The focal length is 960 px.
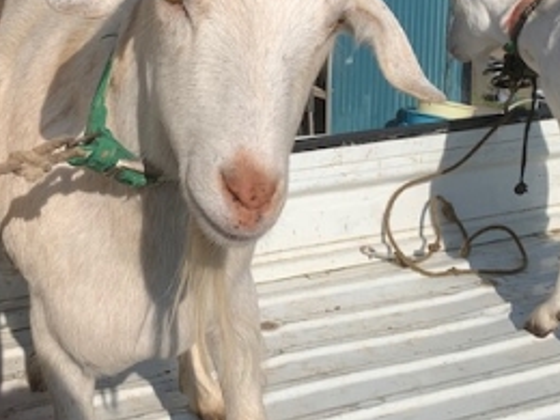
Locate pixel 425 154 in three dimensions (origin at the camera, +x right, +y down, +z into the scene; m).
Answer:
(0.74, -0.29, 4.94)

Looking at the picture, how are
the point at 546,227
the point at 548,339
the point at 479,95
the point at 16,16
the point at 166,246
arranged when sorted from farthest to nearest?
the point at 479,95 → the point at 546,227 → the point at 548,339 → the point at 16,16 → the point at 166,246

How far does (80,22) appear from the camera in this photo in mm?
2963

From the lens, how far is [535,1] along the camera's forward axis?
191 inches

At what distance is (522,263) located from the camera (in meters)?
4.87

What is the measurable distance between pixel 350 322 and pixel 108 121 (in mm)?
1983

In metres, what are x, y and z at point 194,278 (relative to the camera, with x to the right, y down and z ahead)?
(-0.23, 0.18, 2.55)

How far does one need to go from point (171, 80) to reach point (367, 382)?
1.94 m

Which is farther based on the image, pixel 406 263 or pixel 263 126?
pixel 406 263

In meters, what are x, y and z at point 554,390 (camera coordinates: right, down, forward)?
(1.04, 0.68, 3.77)

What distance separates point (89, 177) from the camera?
8.47ft

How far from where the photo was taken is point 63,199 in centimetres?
262

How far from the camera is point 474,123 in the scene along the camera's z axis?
5079 millimetres

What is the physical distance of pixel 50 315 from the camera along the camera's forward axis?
2.67 meters

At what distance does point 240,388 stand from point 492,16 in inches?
126

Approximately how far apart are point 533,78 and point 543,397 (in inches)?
80.9

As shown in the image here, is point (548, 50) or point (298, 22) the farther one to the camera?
point (548, 50)

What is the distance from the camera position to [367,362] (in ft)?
12.7

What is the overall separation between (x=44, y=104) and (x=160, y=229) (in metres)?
0.57

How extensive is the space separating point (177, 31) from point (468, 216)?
10.9 feet

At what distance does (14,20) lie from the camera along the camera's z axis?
133 inches

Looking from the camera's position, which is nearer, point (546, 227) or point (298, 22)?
point (298, 22)

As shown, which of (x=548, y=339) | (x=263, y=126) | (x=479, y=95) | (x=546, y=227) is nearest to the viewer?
(x=263, y=126)
